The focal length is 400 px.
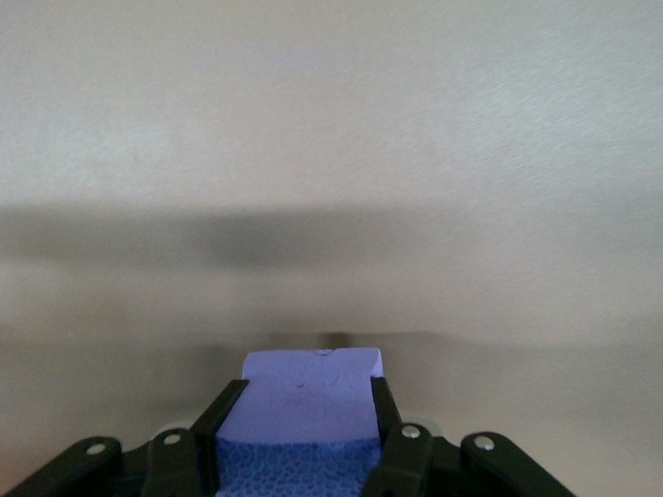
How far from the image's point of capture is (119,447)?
10.8 cm

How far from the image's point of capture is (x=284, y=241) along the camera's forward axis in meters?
0.202

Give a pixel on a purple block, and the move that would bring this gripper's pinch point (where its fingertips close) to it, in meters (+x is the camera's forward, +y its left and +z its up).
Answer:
(306, 419), offset (-0.037, -0.002, 0.006)

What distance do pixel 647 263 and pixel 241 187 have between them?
19.0 centimetres

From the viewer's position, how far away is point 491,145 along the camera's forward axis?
0.581 ft

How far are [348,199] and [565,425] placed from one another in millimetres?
152

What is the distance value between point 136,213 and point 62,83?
77 mm

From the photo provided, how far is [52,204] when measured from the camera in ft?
0.726

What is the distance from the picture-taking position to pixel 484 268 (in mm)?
187

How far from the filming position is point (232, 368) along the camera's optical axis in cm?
21.9

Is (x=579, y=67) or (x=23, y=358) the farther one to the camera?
(x=23, y=358)

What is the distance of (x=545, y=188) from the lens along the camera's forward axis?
0.579 feet

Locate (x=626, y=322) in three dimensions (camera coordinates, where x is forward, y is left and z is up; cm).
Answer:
(18.0, -13.3, -3.3)

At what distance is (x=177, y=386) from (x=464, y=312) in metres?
0.163

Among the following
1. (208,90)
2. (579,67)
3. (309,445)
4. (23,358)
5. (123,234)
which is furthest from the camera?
(23,358)

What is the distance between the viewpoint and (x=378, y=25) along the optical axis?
0.177m

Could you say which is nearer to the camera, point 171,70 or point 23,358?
point 171,70

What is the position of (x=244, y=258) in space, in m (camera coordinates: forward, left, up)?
(0.207, 0.046, -0.004)
